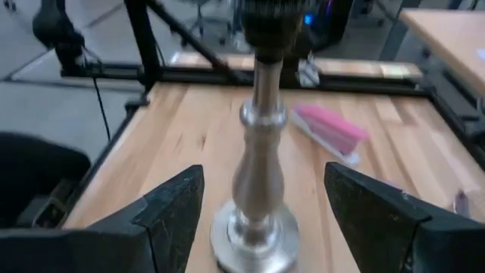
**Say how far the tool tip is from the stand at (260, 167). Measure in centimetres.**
Approx. 11.9 cm

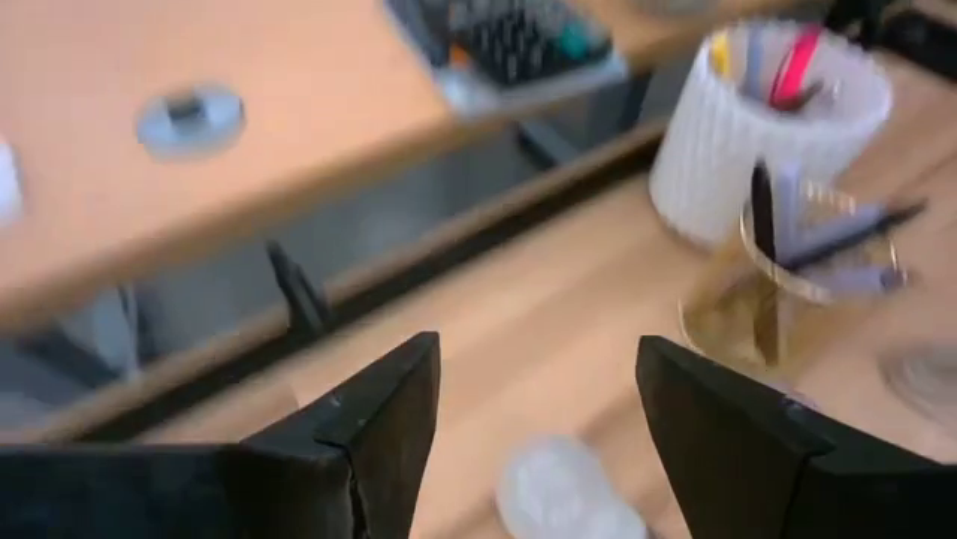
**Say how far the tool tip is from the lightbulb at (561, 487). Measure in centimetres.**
Approx. 14.6 cm

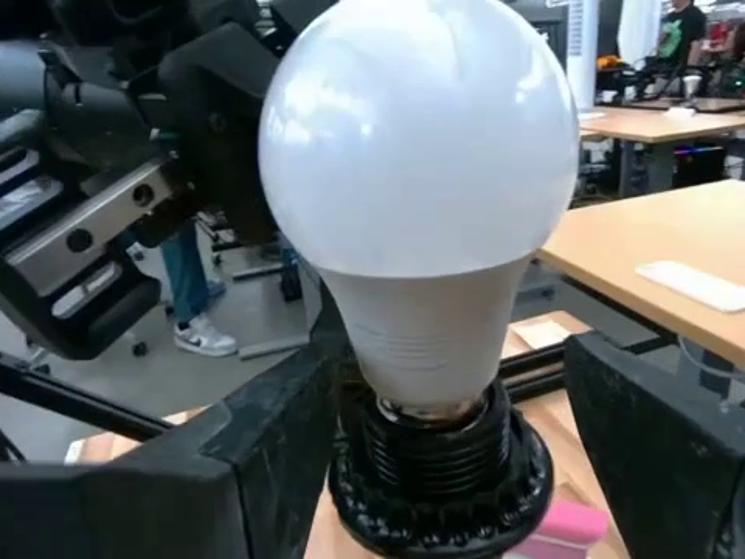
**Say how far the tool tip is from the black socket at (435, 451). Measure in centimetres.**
Approx. 2.1 cm

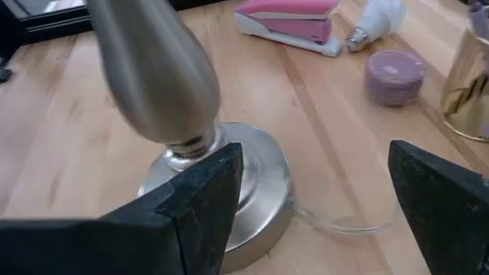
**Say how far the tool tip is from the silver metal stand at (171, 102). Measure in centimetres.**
Approx. 8.9 cm

